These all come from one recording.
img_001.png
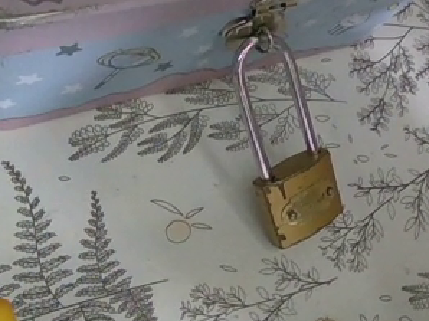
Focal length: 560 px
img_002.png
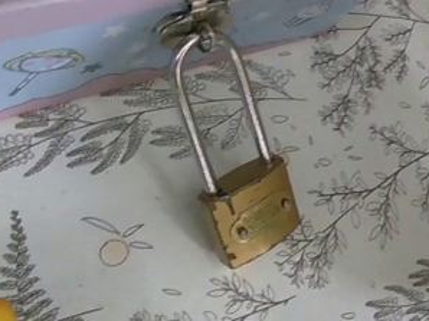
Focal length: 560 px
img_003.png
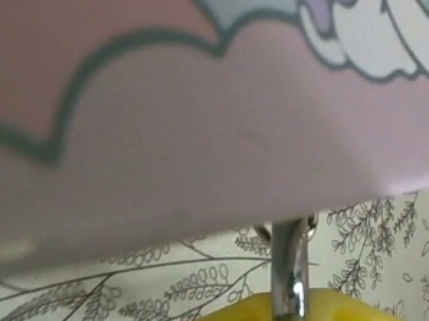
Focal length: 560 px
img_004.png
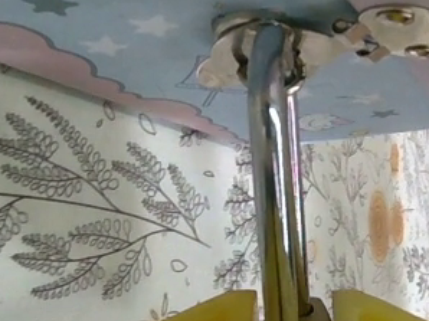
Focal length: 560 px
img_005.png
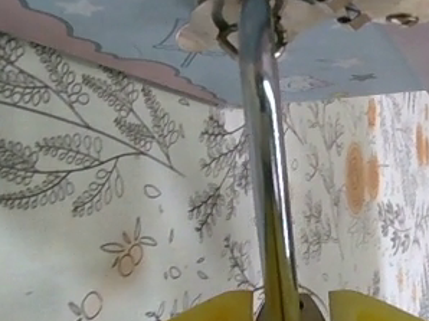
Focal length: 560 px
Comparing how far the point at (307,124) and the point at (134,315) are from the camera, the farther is the point at (307,124).
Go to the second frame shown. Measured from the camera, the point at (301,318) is 19.1 centimeters away.
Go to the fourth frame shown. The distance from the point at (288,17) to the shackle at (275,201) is 2.4 centimeters.
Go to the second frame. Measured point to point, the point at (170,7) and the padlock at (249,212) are 6.8 centimeters apart.
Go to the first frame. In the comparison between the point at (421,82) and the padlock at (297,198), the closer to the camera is the padlock at (297,198).
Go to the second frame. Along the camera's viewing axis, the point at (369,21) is 23.6 centimeters out.
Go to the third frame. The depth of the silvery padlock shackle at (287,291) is 7.8 centimeters.
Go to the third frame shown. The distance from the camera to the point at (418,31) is 6.0 centimeters.
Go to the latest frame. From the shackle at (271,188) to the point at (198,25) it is 3.0 centimeters.
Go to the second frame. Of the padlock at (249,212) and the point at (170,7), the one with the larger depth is the padlock at (249,212).
